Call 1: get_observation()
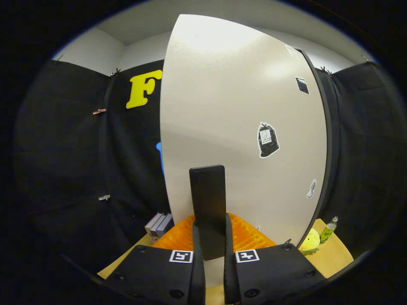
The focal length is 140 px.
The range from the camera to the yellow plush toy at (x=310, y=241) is 35.2 cm.
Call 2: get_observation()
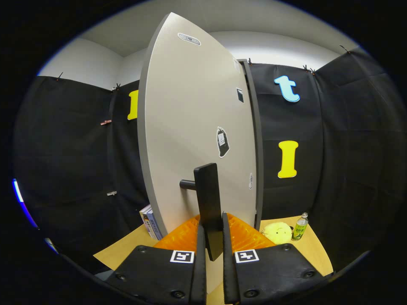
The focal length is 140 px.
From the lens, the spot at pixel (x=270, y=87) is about 79.3 cm away.
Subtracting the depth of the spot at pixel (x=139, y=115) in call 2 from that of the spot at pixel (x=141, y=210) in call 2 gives 50.2 cm.
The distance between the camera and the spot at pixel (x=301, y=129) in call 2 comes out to 77.8 cm.
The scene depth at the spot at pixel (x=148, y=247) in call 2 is 6.4 cm.
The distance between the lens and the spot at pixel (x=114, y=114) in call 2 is 95.1 cm.
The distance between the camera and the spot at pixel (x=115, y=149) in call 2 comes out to 94.6 cm.
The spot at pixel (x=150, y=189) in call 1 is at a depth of 75.7 cm.
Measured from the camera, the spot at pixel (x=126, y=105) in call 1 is 73.7 cm away.
